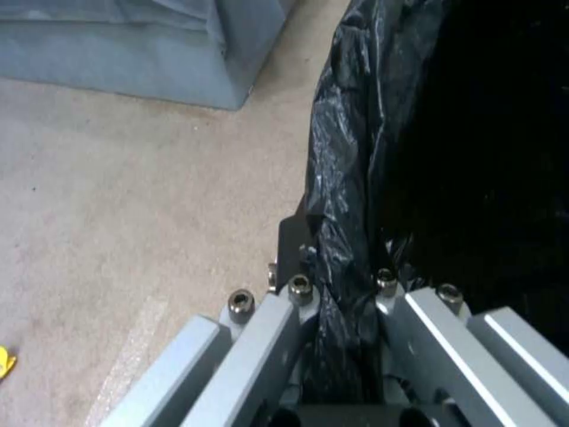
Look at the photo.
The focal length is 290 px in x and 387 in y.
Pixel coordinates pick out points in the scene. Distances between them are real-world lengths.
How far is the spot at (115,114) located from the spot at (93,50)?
12.6 cm
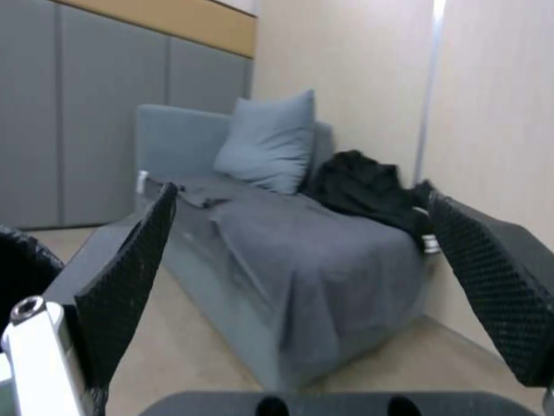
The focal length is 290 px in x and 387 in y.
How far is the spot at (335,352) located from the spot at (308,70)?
127.4 cm
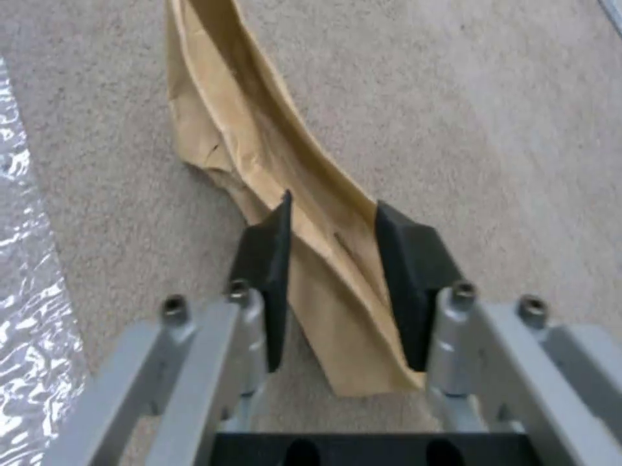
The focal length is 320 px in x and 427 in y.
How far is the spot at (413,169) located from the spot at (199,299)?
15.8 cm
